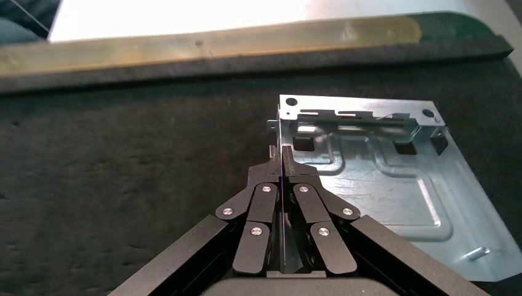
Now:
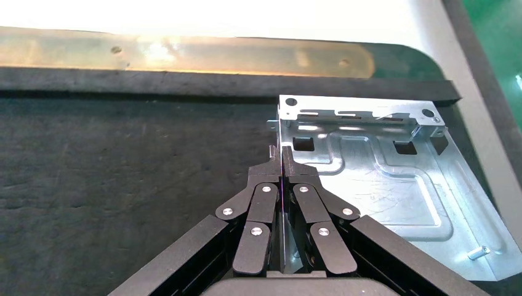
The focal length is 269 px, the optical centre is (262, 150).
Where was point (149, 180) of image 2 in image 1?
[238, 138]
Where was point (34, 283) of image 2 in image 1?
[167, 212]
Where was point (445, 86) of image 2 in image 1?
[495, 40]
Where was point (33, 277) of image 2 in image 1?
[166, 208]
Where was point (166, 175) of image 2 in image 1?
[251, 133]
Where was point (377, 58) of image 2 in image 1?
[423, 26]
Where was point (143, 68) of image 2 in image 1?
[223, 54]
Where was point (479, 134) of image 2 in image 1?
out of view
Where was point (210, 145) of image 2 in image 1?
hidden
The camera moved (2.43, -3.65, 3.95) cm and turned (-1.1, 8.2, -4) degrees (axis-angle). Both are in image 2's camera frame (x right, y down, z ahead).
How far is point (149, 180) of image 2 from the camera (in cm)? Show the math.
In image 1: (238, 138)
Lens distortion: small
With the camera's turn undone = (238, 138) rotated by (1.1, -8.2, 4) degrees = (200, 129)
Disparity in x = 200 − 149 = 51 px
Pixels from centre = 200 − 262 = -62 px
Depth = (focal length × move right − pixels from centre × move ahead) / disparity = (269 × 2.43 − (-62) × 3.95) / 51 = (653.67 − (-244.9)) / 51 = 898.57 / 51 = 17.6 cm
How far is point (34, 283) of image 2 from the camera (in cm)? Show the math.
In image 1: (167, 212)
Lens distortion: small
With the camera's turn undone = (167, 212) rotated by (1.1, -8.2, 4) degrees = (117, 202)
Disparity in x = 117 − 34 = 83 px
Pixels from centre = 117 − 262 = -145 px
Depth = (focal length × move right − pixels from centre × move ahead) / disparity = (269 × 2.43 − (-145) × 3.95) / 83 = (653.67 − (-572.75)) / 83 = 1226.42 / 83 = 14.8 cm
